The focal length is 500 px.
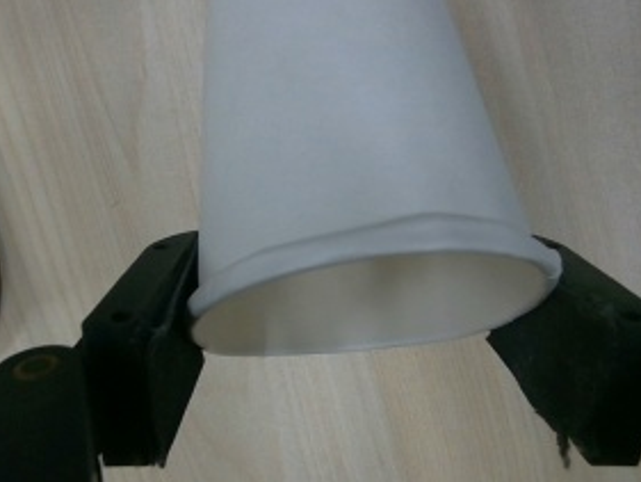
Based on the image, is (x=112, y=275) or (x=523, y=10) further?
(x=112, y=275)

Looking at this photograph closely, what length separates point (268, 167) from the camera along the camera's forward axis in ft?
0.202

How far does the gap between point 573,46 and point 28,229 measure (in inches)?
8.74

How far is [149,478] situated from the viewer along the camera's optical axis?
0.699ft

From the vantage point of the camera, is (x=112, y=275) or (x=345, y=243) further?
(x=112, y=275)

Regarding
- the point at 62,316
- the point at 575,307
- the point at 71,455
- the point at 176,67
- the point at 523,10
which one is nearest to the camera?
the point at 71,455

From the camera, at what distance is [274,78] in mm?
65

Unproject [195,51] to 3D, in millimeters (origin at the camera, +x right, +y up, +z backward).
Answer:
(-48, 72, -185)

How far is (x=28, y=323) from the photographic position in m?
0.213

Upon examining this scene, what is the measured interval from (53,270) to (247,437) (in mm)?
108

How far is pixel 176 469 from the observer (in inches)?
8.28

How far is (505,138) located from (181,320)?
0.452 ft

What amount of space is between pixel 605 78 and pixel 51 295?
0.229 metres

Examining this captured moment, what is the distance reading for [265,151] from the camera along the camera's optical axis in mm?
62

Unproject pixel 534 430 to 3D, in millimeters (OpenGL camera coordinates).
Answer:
(78, -69, -182)

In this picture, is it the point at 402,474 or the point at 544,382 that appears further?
the point at 402,474

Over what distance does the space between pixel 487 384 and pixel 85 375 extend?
0.504 feet

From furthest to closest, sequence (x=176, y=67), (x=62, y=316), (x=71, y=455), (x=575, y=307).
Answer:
(x=62, y=316)
(x=176, y=67)
(x=575, y=307)
(x=71, y=455)

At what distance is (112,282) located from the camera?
0.203m

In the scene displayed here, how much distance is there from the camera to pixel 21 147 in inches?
7.97

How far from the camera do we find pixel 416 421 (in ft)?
0.621

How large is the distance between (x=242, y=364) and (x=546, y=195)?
130 mm

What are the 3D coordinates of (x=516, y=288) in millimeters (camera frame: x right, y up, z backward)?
(31, -7, -78)
